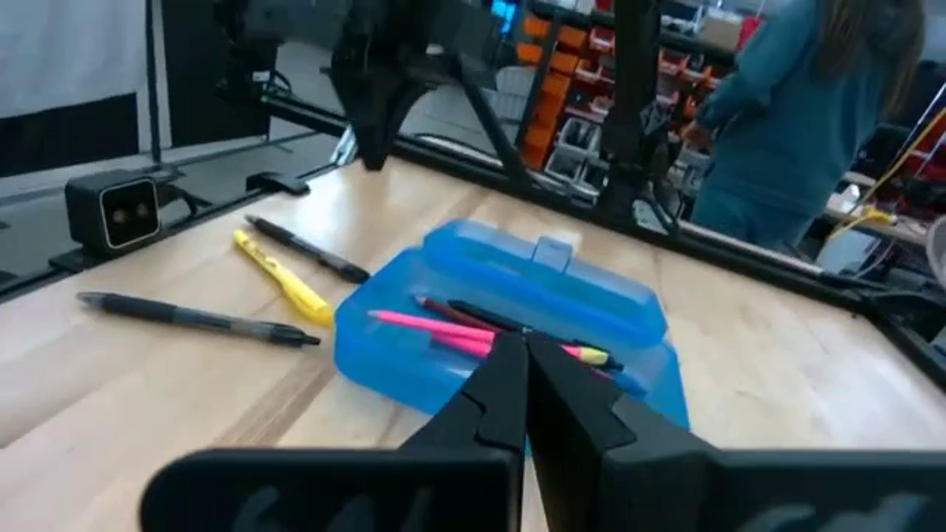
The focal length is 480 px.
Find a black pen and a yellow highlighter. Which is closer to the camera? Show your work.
Black pen: at (152, 311), depth ≈ 29.3 cm
Yellow highlighter: at (306, 300), depth ≈ 34.0 cm
Depths: 29.3 < 34.0
Closer to the camera: black pen
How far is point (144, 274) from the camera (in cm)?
33.2
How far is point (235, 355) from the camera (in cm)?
28.8
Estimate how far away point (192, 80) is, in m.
2.490
